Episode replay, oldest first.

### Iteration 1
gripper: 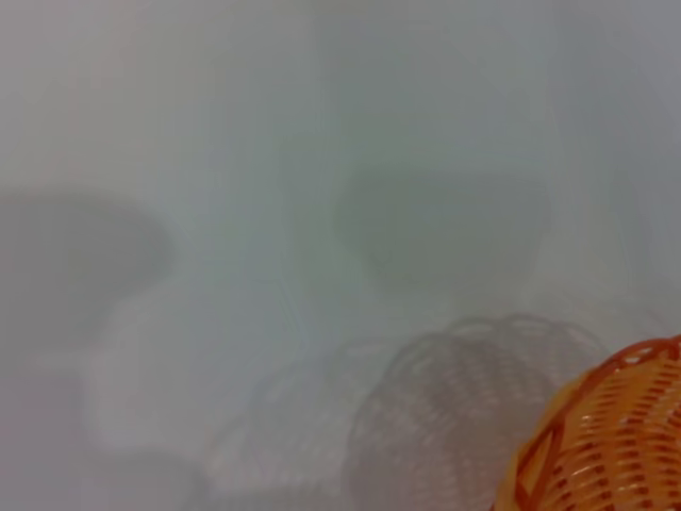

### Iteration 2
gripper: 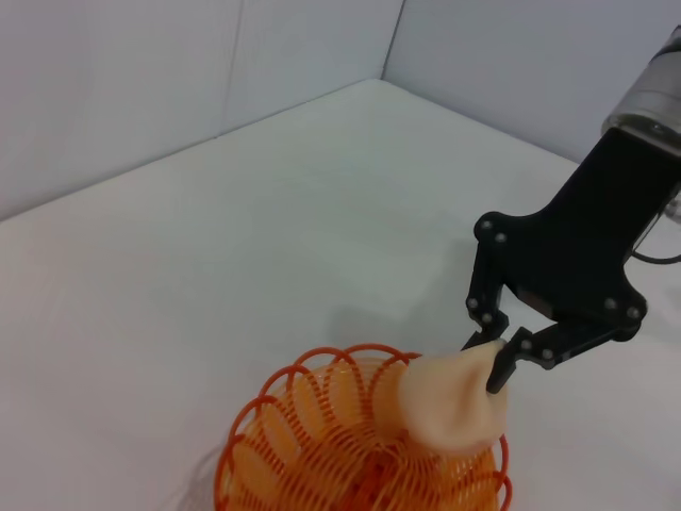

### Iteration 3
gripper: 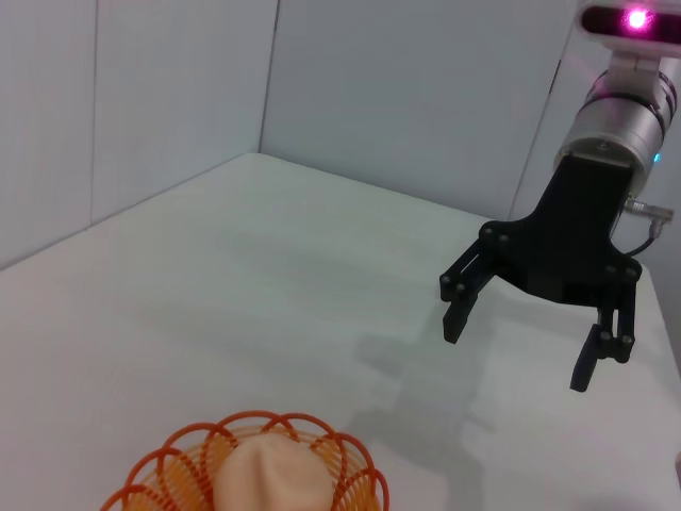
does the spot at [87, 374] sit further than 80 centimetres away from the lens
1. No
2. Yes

1. No

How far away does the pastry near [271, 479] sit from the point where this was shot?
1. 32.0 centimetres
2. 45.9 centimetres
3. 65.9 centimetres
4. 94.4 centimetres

1. 32.0 centimetres

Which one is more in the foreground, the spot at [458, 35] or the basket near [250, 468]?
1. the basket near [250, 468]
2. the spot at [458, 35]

1. the basket near [250, 468]

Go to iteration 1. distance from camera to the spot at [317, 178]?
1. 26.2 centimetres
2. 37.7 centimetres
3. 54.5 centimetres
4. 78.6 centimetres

1. 26.2 centimetres

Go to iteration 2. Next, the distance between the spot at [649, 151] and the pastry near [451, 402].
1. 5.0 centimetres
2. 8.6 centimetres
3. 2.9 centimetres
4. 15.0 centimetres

4. 15.0 centimetres

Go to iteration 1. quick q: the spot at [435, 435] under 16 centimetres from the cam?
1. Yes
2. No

2. No

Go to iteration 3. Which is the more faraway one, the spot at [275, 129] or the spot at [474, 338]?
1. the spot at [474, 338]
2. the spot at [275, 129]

2. the spot at [275, 129]

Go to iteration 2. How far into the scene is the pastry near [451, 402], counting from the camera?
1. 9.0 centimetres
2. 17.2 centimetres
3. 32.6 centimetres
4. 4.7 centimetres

3. 32.6 centimetres

